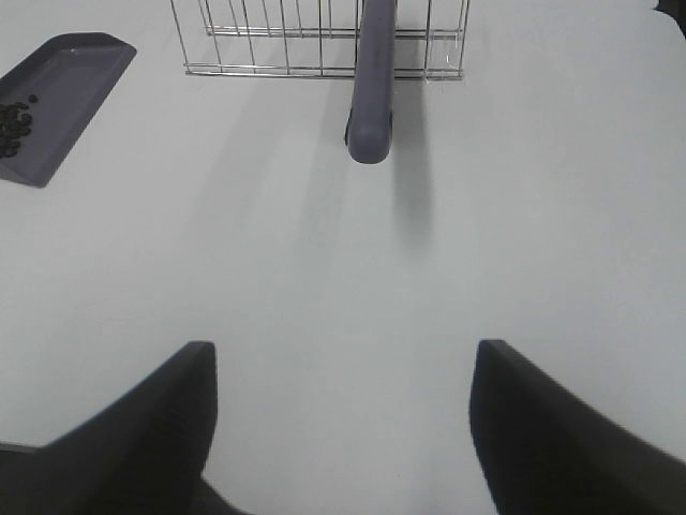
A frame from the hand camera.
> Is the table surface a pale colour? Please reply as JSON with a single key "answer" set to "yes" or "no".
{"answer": "yes"}
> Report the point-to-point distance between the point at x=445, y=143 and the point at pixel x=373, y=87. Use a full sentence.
A straight line from the point at x=445, y=143 to the point at pixel x=373, y=87 would be 0.182 m long.
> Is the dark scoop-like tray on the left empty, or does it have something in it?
It has a small pile of dark bits in it.
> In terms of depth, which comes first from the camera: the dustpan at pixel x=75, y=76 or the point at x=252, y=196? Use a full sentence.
In the comparison between the dustpan at pixel x=75, y=76 and the point at x=252, y=196, the closer to the camera is the point at x=252, y=196.
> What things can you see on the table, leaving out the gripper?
dustpan, dark bits, wire rack, long dark grey object
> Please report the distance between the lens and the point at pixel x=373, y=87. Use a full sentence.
The camera depth at the point at pixel x=373, y=87 is 0.348 m.
